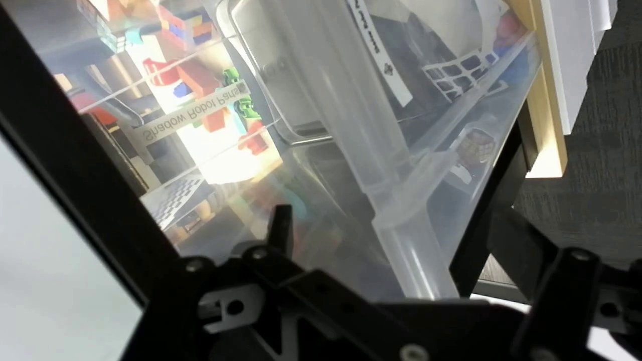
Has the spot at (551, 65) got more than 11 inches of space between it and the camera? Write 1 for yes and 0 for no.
1
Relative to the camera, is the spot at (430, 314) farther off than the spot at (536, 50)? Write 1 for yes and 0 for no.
0
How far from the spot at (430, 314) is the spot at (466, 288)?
8.3 inches
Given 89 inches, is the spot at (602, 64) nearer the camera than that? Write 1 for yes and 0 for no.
1
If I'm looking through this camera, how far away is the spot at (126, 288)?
4.7 inches
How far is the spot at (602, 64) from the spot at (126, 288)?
52.6 inches
